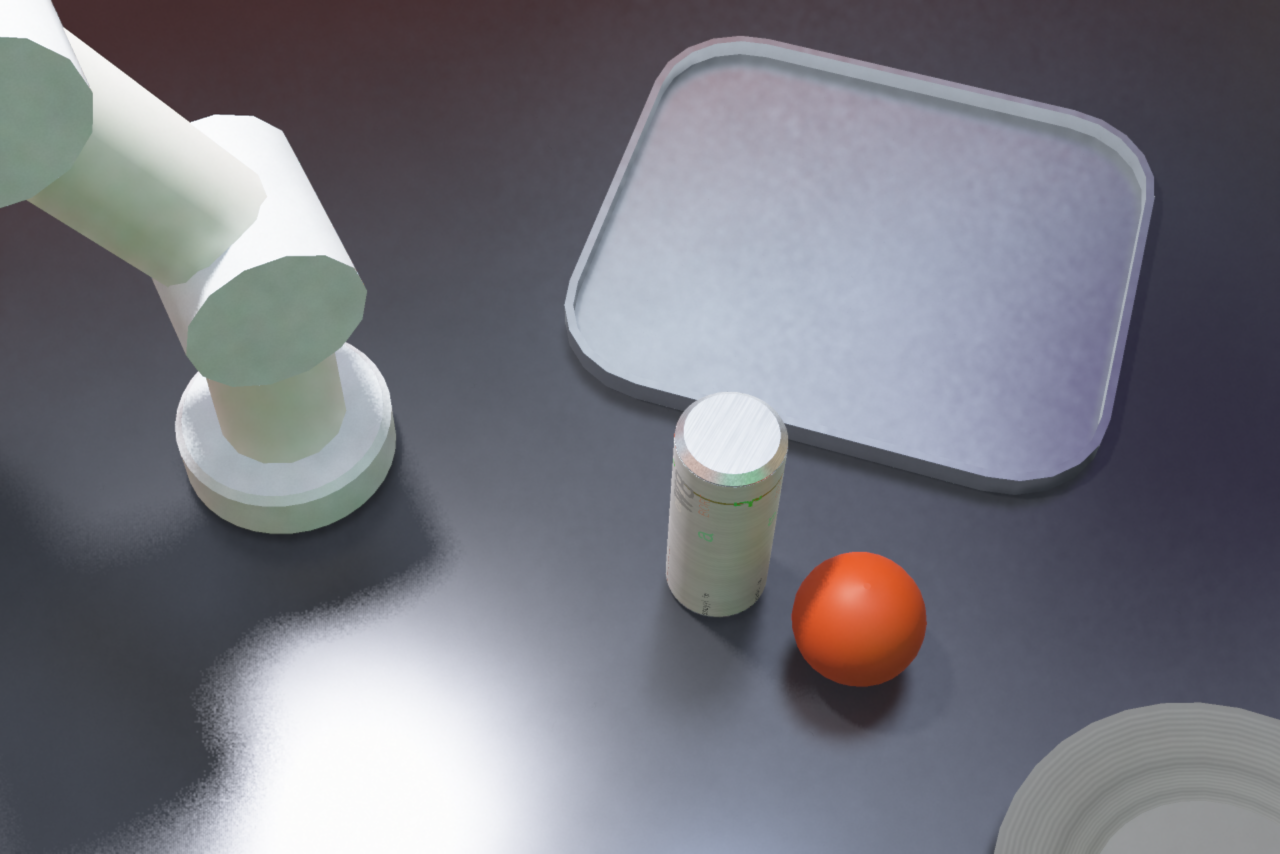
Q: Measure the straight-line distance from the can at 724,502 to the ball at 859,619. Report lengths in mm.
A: 91
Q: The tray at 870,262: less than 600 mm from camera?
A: No.
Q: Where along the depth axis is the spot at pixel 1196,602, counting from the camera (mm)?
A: 949
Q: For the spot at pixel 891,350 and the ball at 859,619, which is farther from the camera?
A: spot at pixel 891,350
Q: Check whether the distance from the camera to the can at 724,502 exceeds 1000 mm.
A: No.
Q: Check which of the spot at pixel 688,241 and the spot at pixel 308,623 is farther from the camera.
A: spot at pixel 688,241
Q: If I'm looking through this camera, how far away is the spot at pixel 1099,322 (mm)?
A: 1049
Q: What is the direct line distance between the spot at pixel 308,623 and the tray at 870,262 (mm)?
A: 391
